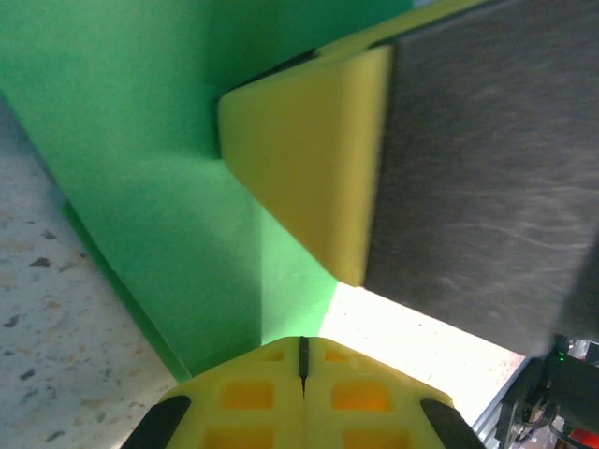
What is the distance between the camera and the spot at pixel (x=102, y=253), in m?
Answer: 0.068 m
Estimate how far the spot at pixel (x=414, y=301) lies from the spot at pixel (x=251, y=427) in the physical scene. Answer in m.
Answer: 0.033 m
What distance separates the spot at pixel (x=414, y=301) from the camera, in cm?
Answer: 5.6 cm
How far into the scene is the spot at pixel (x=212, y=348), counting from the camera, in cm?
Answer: 9.1 cm
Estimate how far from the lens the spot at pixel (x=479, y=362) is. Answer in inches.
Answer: 9.9 in
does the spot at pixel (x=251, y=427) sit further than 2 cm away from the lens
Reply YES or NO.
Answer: YES
